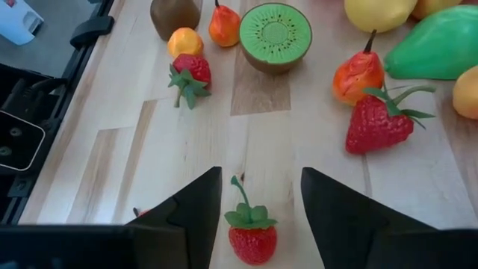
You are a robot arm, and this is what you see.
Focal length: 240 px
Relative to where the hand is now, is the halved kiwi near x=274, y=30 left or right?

Right.

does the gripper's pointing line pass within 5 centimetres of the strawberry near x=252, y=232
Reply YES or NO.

YES.

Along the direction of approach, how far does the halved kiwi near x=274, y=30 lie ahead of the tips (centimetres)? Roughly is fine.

About 9 centimetres.

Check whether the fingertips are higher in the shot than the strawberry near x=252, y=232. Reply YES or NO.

YES.

